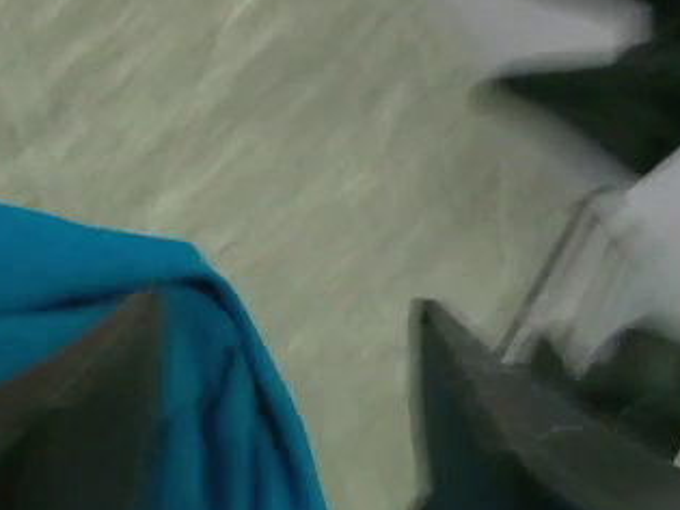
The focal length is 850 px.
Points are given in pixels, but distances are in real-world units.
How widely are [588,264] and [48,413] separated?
72.1 cm

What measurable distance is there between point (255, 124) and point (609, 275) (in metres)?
0.390

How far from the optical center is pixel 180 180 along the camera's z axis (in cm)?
51.0

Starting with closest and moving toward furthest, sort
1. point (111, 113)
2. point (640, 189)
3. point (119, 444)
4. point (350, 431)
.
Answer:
1. point (119, 444)
2. point (111, 113)
3. point (350, 431)
4. point (640, 189)

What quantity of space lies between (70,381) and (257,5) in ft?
1.770

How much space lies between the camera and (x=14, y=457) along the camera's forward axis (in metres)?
0.079

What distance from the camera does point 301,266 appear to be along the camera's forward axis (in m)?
0.549

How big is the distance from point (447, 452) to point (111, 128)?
1.389ft

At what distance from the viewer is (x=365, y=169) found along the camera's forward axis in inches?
24.36

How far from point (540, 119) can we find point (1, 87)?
288 mm

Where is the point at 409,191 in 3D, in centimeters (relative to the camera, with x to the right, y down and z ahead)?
(5.2, -4.9, 64.3)

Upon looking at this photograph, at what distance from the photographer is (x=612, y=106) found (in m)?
0.351

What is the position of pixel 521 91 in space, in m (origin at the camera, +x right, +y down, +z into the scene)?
(0.076, -0.069, 0.356)

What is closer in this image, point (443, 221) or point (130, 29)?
point (130, 29)

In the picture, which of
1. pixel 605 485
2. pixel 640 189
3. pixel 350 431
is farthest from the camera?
pixel 640 189

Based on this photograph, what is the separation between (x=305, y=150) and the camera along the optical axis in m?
0.585

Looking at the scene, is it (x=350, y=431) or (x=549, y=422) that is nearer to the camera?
(x=549, y=422)

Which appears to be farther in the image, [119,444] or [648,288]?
[648,288]

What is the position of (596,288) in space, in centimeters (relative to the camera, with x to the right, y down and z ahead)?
(22.9, 2.9, 76.2)

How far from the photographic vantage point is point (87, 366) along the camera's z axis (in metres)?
0.106

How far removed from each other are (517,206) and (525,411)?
0.648m

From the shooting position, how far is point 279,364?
1.681 feet

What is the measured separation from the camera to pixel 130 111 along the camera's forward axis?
1.650 feet
